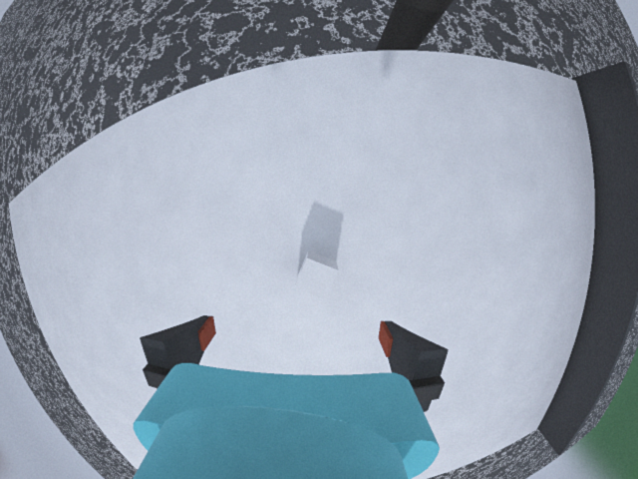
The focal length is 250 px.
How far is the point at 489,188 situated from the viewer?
0.25m

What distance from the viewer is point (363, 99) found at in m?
0.24

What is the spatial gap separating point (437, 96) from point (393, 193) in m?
0.13

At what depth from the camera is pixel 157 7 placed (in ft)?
2.47

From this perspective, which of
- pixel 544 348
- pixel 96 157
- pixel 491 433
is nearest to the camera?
pixel 96 157

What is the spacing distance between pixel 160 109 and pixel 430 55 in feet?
1.07

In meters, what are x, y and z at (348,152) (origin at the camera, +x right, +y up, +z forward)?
(0.030, 0.089, 0.248)

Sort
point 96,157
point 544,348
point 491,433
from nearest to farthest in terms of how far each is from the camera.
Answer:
1. point 96,157
2. point 544,348
3. point 491,433

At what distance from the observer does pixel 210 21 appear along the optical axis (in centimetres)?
79.8

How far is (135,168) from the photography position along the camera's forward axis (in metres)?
0.25

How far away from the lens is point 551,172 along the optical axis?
24.6cm

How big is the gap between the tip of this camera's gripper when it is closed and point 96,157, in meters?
0.35

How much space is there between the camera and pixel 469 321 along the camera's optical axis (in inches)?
11.24

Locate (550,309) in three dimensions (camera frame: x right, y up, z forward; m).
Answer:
(0.386, -0.117, 0.287)

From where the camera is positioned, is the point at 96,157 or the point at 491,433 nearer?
the point at 96,157

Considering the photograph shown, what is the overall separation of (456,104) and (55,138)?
6.478 ft

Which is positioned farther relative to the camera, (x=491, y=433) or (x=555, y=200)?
(x=491, y=433)

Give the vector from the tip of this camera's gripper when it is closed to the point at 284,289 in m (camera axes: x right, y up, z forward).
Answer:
(-0.024, -0.002, 0.132)

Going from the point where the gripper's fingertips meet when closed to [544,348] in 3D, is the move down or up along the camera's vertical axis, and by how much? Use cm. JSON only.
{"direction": "down", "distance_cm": 14.5}

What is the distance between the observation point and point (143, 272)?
10.77 inches

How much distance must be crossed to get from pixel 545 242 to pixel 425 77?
28.4 centimetres

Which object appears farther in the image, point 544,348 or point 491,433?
point 491,433

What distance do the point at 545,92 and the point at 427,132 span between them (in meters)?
0.24

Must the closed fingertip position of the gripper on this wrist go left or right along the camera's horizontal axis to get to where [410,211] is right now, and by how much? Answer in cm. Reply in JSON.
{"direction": "right", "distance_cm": 11.2}

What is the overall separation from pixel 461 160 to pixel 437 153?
32 millimetres

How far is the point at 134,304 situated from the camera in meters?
0.28

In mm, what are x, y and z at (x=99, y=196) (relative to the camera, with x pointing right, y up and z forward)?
(-303, 60, 254)
